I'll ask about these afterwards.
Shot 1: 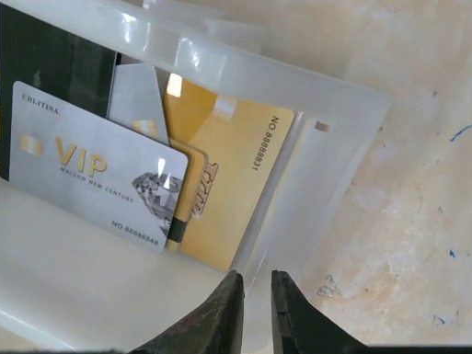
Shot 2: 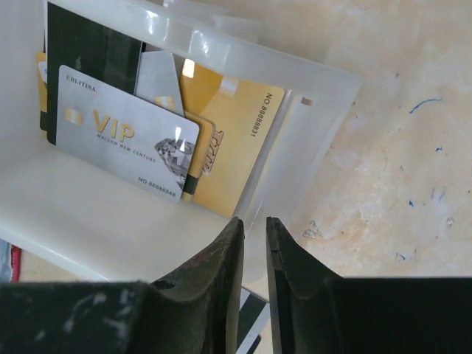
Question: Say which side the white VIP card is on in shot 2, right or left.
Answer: left

